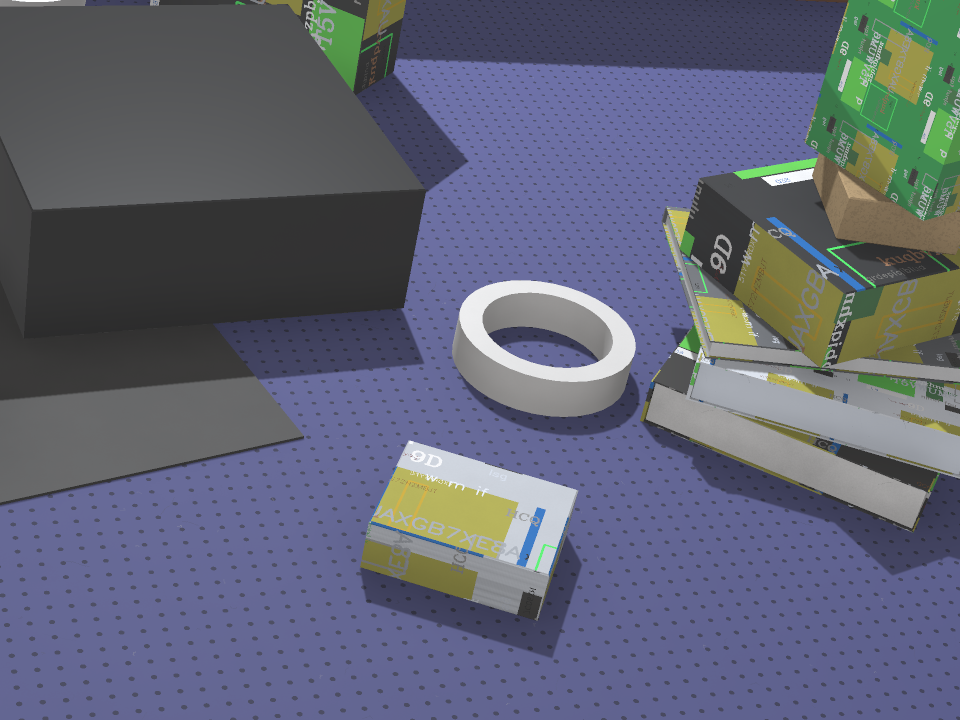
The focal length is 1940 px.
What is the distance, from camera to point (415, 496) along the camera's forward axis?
94.9 centimetres

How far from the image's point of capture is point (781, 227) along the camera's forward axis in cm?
106.7

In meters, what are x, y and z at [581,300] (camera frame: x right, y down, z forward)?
(0.060, -0.035, 1.140)

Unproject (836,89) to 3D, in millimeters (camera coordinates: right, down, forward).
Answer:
(196, -149, 1070)

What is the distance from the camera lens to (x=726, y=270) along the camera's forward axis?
3.590 ft

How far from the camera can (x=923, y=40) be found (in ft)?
3.334

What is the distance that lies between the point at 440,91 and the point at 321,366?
14.67 inches

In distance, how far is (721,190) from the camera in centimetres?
109.0

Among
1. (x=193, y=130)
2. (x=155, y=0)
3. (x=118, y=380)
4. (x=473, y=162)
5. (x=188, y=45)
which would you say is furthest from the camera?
(x=155, y=0)

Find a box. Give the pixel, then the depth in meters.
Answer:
[469,529], 0.935 meters

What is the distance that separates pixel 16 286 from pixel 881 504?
0.482m

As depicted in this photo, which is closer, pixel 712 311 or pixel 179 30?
pixel 712 311

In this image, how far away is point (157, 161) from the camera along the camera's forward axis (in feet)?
3.496

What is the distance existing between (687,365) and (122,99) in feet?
1.173

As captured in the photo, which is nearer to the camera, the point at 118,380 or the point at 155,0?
the point at 118,380

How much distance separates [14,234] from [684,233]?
1.231ft

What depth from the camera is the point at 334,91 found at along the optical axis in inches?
46.25

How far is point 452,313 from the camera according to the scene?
3.767ft
